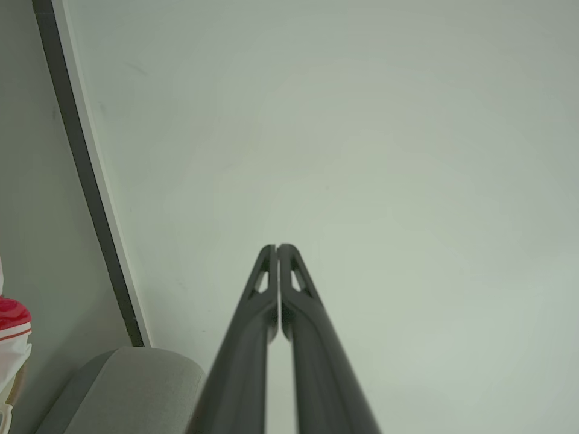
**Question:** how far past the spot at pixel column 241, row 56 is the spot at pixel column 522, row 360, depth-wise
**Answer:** 39.5 cm

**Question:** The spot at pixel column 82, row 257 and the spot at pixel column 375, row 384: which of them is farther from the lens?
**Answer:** the spot at pixel column 375, row 384

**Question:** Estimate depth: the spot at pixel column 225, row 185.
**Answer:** 71.8 cm

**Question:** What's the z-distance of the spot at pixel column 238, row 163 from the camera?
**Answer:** 69.6 cm

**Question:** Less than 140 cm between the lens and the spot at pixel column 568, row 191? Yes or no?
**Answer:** yes

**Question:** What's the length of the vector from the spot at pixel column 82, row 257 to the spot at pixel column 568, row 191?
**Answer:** 122.2 cm

